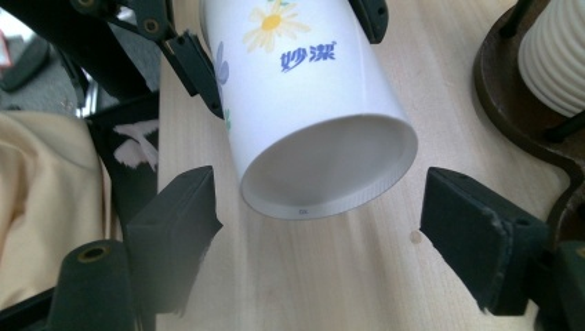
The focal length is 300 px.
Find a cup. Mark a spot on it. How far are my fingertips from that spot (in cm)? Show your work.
Where the fingertips would meet: pixel (315, 182), depth: about 11.2 cm
Cup: pixel (322, 134), depth: about 7.4 cm
Forward = object depth - fingertip depth = 7.4 - 11.2 = -3.8 cm
Right of the fingertips: about -0.1 cm
Down from the fingertips: about -1.4 cm
Total distance = sqrt(forward^2 + right^2 + down^2) = sqrt((-3.8)^2 + (-0.1)^2 + (-1.4)^2) = 4.1 cm
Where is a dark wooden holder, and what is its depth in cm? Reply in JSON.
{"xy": [516, 112], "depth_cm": 15.2}
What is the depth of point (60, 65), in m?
1.207
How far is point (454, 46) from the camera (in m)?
0.183
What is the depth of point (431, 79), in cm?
18.0
